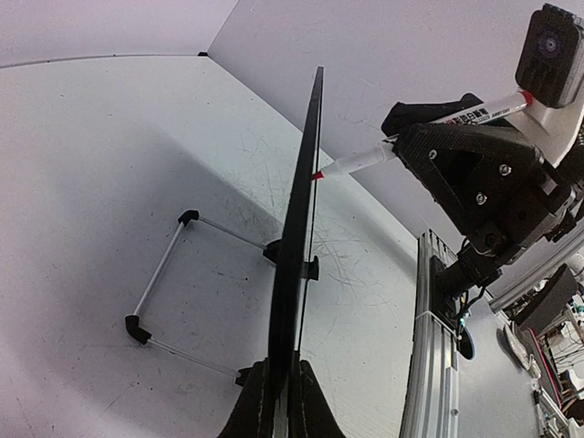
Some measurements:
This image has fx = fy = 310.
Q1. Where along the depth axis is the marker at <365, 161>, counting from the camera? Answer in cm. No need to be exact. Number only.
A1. 14

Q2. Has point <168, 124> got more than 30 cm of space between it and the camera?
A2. Yes.

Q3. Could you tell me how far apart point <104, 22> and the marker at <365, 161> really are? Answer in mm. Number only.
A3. 550

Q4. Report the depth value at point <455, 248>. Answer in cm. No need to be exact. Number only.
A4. 70

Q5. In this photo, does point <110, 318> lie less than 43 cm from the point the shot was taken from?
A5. Yes.

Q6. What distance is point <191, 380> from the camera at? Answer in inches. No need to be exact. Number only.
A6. 9

